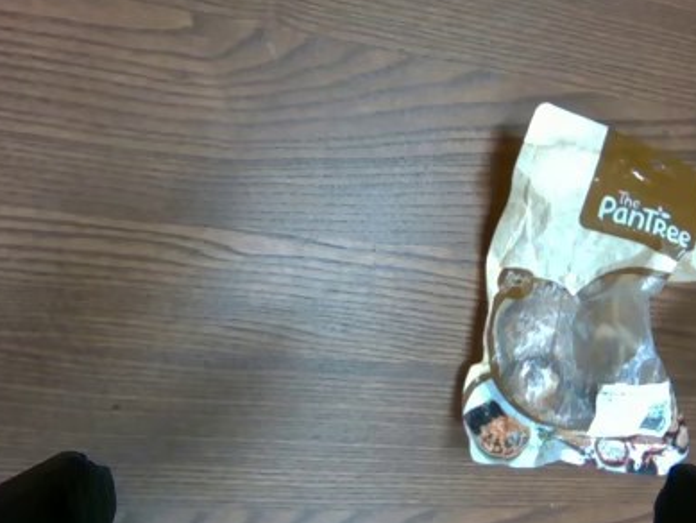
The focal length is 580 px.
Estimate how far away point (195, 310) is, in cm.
33.1
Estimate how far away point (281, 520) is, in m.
0.34
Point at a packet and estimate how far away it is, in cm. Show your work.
Location: (612, 226)
Edges: (567, 460), (628, 138)
Apparent span = sqrt((628 - 567)^2 + (460 - 138)^2) = 328 px
True span ≈ 19.5 cm
Depth = focal length * true span / apparent span = 580 * 19.5 / 328 = 34.5 cm
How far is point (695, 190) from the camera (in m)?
0.33
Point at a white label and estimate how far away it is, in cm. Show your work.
Location: (632, 405)
Edges: (629, 385), (629, 434)
Apparent span = 434 - 385 = 49 px
True span ≈ 3.0 cm
Depth = focal length * true span / apparent span = 580 * 3.0 / 49 = 35.5 cm
